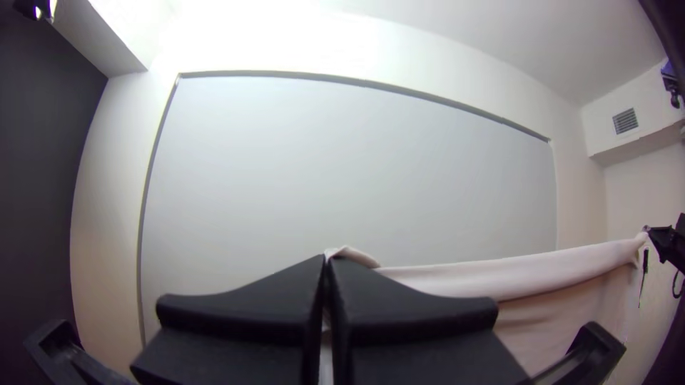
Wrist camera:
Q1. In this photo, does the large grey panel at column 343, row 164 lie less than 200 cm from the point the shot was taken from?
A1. Yes

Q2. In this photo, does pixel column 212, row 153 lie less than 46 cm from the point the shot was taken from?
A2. No

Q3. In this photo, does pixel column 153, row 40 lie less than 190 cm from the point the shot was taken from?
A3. Yes

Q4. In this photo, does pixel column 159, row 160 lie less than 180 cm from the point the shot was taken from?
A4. Yes

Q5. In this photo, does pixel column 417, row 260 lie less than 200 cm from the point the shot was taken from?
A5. Yes

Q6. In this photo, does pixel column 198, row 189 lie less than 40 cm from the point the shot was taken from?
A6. No

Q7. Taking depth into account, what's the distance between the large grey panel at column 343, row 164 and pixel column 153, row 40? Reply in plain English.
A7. Straight line: 109.9 cm.

